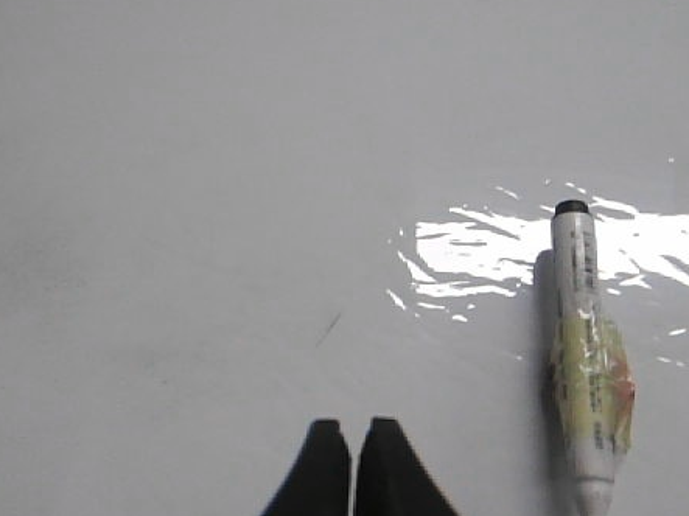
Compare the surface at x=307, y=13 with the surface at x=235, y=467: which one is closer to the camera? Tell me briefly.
The surface at x=235, y=467 sits closer.
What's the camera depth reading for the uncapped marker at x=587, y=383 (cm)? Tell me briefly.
Maybe 26.4 centimeters.
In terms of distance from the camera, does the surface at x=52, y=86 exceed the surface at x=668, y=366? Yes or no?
yes
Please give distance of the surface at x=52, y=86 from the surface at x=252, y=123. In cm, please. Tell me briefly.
Roughly 9.8 centimeters in a straight line.
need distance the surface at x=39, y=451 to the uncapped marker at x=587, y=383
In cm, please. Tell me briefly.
Somewhere around 20.0 centimeters.
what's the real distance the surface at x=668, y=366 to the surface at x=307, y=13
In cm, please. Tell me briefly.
Around 23.2 centimeters.
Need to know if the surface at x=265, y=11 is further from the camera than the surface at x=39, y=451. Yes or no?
yes
